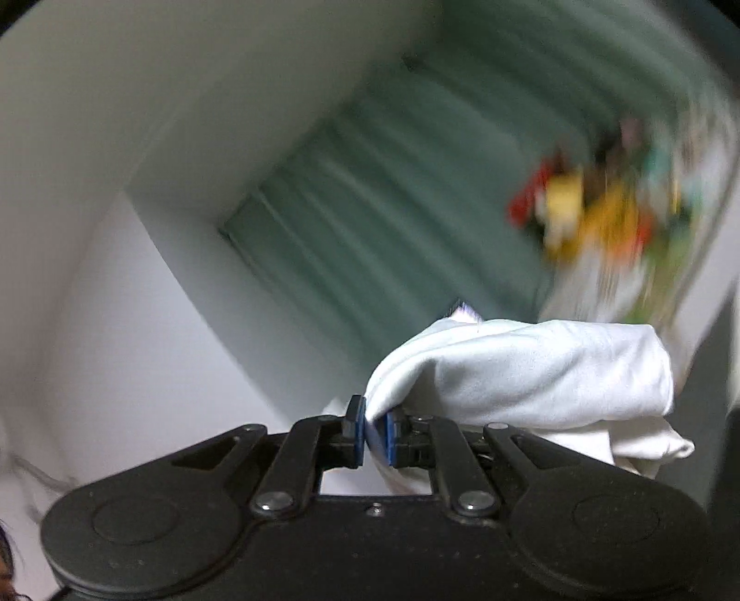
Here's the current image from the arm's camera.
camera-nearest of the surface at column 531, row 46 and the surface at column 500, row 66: surface at column 531, row 46
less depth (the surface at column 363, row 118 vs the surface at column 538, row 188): surface at column 538, row 188
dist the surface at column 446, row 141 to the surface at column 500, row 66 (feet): 1.8
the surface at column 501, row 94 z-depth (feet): 4.2
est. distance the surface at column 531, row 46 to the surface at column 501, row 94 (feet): 1.0
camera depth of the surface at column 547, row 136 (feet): 4.1
